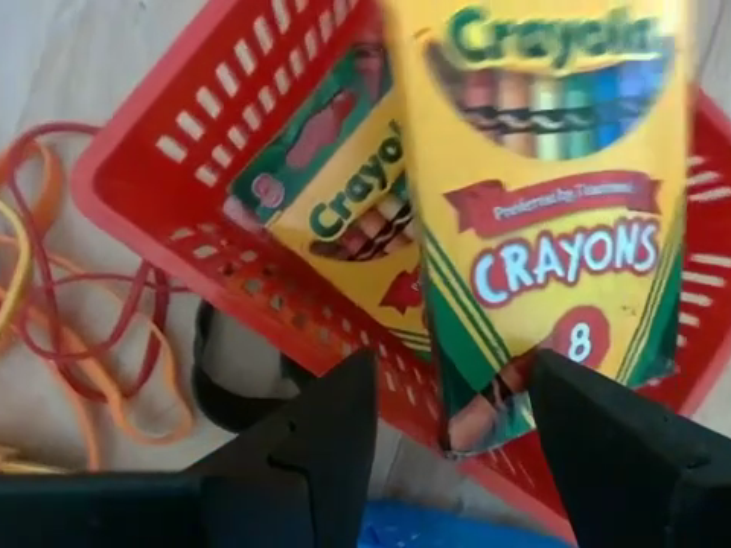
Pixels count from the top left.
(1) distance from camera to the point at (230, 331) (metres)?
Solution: I'd say 0.156 m.
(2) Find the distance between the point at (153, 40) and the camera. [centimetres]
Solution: Approximately 15.3 cm.
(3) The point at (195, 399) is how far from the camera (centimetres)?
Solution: Somewhere near 15.3 cm.
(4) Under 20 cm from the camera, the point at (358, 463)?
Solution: Yes.
